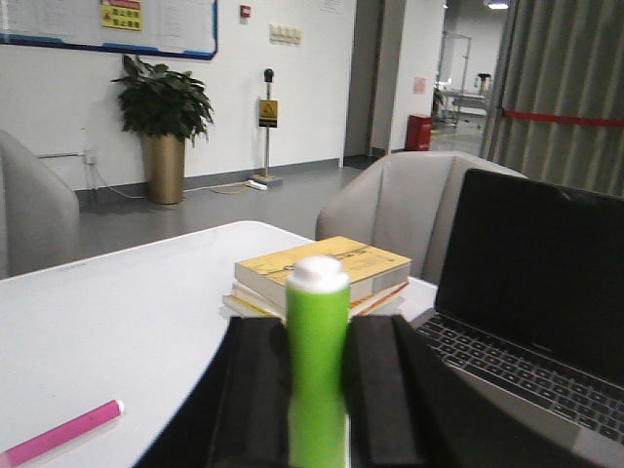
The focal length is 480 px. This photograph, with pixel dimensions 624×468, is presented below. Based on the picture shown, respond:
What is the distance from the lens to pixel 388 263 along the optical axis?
0.67 metres

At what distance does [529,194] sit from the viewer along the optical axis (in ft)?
1.95

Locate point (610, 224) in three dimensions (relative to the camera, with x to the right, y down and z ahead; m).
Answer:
(0.337, 0.002, 0.542)

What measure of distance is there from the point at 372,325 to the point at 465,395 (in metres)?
0.03

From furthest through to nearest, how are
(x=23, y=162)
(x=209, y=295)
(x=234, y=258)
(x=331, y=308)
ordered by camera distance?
(x=23, y=162) > (x=234, y=258) > (x=209, y=295) > (x=331, y=308)

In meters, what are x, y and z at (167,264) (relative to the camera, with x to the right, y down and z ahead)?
(-0.230, 0.068, 0.780)

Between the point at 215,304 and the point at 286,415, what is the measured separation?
0.60m

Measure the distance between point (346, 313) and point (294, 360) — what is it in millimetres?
15

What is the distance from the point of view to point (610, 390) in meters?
0.53

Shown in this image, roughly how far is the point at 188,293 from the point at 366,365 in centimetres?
62.8

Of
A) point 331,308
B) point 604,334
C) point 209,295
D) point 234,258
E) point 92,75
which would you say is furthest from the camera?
point 92,75

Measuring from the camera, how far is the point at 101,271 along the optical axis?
73.9 centimetres

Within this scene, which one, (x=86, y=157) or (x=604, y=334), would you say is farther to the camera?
(x=86, y=157)

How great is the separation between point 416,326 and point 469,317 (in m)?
0.08

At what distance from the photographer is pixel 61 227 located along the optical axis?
108.0 cm

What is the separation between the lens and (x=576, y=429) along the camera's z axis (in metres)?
0.47

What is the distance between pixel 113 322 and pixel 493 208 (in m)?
0.50

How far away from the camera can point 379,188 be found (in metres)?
1.09

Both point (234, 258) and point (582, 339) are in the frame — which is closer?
point (582, 339)

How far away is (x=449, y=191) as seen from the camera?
1054 millimetres

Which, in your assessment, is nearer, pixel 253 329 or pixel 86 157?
pixel 253 329

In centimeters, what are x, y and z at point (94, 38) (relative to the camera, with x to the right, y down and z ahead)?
(-134.1, -114.8, 302.1)

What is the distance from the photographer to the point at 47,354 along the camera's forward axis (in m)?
0.53
